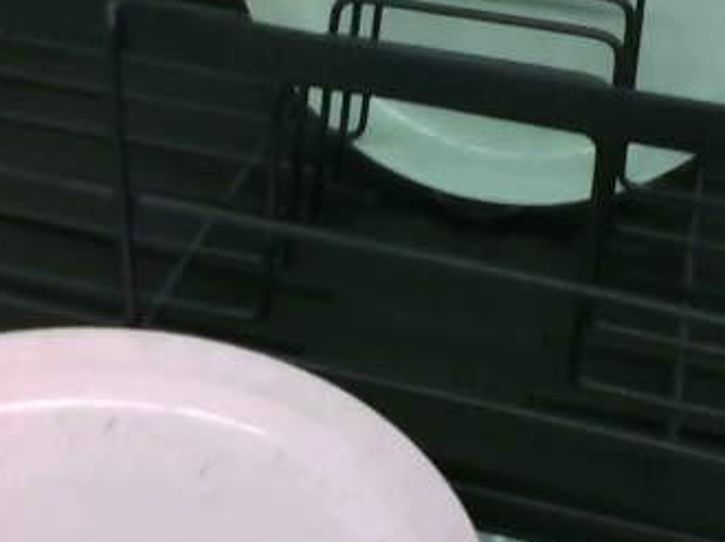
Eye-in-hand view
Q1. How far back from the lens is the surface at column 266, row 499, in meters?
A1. roughly 0.321 m

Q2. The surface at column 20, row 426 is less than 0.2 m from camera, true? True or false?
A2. false

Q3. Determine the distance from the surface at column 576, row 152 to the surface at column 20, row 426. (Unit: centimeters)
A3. roughly 22.0 cm

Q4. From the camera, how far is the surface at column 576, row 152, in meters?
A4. roughly 0.463 m

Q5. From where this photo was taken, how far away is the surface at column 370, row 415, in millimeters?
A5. roughly 328 mm

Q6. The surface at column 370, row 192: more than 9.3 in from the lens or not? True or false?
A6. true

